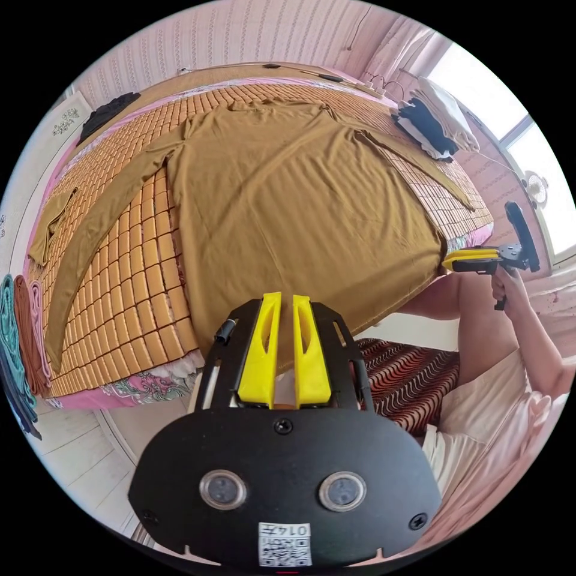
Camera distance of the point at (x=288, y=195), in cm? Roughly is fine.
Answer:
28 cm.
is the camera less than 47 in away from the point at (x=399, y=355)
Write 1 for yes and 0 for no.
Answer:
1
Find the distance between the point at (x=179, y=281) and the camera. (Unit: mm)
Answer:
217 mm.
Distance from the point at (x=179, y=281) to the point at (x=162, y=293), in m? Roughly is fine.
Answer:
0.03 m.
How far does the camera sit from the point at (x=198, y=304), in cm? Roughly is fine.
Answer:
21 cm.
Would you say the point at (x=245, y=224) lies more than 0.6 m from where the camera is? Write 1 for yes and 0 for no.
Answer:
0
